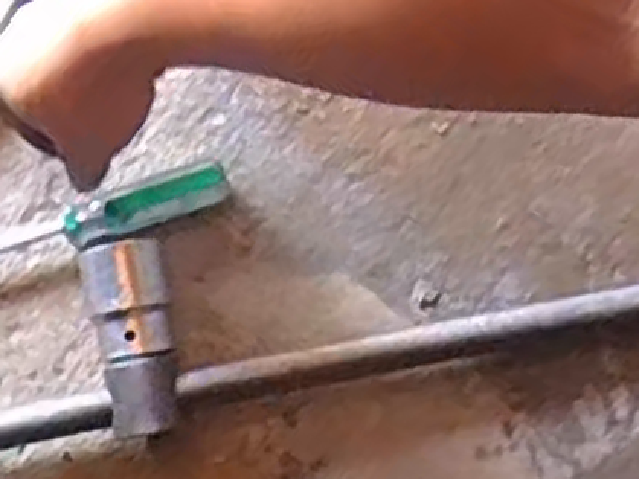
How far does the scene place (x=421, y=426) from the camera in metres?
0.59

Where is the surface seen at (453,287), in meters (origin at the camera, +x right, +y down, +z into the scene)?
(0.070, 0.025, 0.595)

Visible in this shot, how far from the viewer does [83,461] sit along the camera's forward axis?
0.57 m

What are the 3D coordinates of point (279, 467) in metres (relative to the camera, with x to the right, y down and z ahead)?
(-0.021, 0.116, 0.579)

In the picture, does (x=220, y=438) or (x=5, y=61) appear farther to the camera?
(x=220, y=438)

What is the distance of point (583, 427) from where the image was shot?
588 mm

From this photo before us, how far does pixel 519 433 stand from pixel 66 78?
0.987ft

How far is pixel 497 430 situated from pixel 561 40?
0.34m

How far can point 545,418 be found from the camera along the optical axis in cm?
59.0

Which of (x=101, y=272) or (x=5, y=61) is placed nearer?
(x=5, y=61)

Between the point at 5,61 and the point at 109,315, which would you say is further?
the point at 109,315

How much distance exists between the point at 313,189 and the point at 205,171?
0.193 feet

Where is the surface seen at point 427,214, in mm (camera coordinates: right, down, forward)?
(57, -14, 598)

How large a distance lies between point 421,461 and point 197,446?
4.51 inches

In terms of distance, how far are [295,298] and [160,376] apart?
0.285 ft

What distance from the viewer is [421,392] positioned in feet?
1.94

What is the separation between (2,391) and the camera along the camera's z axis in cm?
58.0

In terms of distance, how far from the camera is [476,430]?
58.7cm

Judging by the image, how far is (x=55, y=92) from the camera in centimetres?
44.5

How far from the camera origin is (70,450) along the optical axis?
572 millimetres

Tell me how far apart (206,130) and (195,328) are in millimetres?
109
